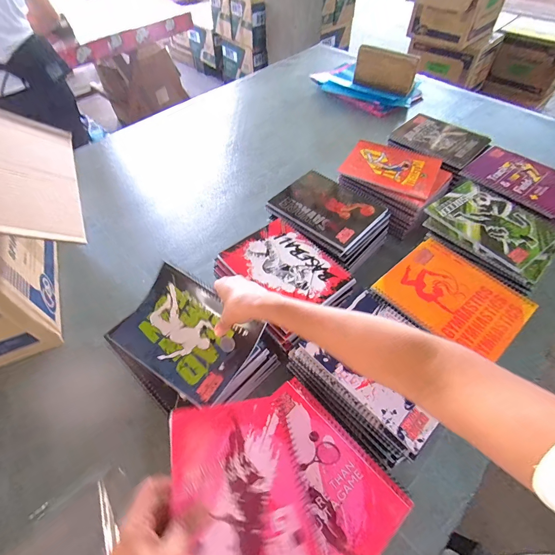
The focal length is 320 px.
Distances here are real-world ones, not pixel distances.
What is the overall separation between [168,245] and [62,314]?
0.250 metres

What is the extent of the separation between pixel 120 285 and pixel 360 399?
513 millimetres

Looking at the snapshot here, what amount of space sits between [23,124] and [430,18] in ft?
7.355

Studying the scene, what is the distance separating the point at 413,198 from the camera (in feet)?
2.154

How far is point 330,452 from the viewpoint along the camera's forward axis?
0.392 meters

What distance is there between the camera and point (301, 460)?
0.384 meters

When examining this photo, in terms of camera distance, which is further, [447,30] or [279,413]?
[447,30]

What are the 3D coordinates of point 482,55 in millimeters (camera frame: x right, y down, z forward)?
(1327, -1432, 2052)

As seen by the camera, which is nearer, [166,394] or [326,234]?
[166,394]

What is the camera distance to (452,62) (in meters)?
1.930

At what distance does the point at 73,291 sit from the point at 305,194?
1.710 ft

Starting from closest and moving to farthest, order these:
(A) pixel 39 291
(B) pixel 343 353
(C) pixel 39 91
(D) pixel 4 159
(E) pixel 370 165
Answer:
1. (B) pixel 343 353
2. (D) pixel 4 159
3. (A) pixel 39 291
4. (E) pixel 370 165
5. (C) pixel 39 91

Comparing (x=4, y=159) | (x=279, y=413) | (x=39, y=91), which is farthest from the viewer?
(x=39, y=91)

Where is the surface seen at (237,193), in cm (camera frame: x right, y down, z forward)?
(-10.4, -22.1, 83.1)

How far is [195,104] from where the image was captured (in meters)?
1.720

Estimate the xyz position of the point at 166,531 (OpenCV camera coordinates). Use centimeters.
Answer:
(-9.9, 22.6, 28.2)

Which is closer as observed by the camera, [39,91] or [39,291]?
[39,291]

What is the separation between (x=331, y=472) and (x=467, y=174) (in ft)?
2.177

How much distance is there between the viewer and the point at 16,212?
449 mm

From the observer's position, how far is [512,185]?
2.191 feet

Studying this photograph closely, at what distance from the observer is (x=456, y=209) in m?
0.629

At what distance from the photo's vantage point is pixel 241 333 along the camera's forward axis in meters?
0.469

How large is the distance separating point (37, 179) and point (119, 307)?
255 mm
